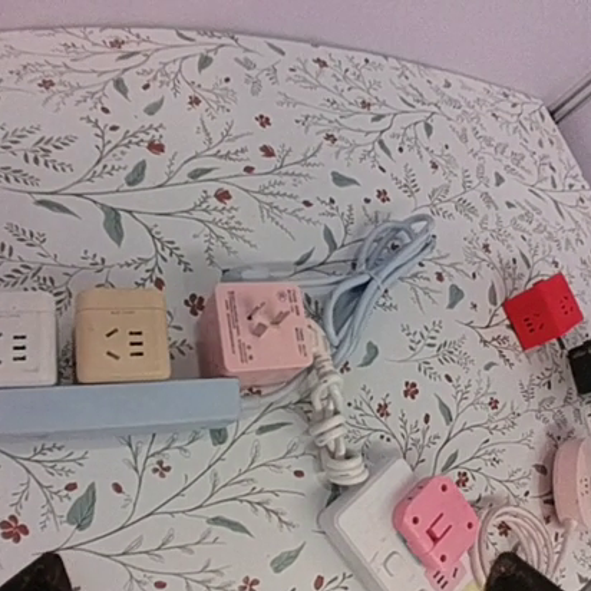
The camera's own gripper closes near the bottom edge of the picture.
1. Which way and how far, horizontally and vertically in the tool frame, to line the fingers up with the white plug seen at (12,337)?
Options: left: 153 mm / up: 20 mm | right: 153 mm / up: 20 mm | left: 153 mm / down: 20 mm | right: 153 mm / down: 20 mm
left: 153 mm / down: 20 mm
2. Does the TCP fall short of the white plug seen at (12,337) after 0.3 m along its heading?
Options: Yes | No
No
